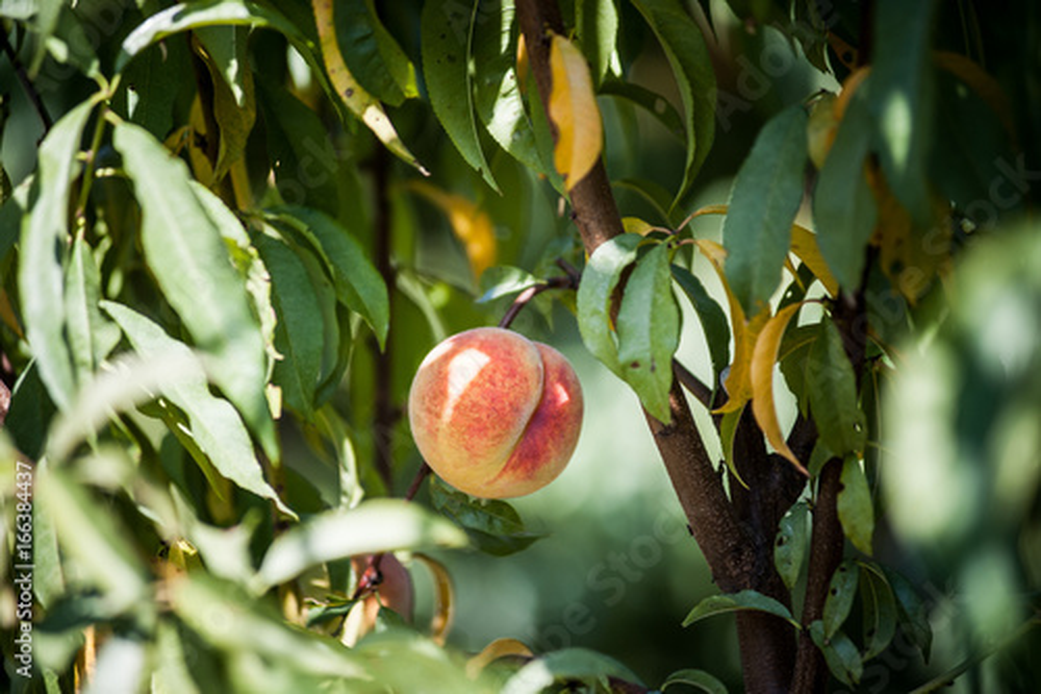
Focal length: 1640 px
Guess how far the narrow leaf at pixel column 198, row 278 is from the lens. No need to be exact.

60 cm

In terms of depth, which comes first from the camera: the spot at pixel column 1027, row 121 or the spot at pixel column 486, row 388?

the spot at pixel column 1027, row 121

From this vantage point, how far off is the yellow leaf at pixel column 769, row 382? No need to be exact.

67 cm

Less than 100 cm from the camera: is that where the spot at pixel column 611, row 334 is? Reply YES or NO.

YES

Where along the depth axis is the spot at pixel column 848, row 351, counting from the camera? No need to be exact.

68 cm

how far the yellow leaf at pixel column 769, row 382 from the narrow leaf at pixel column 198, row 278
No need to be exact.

23 cm

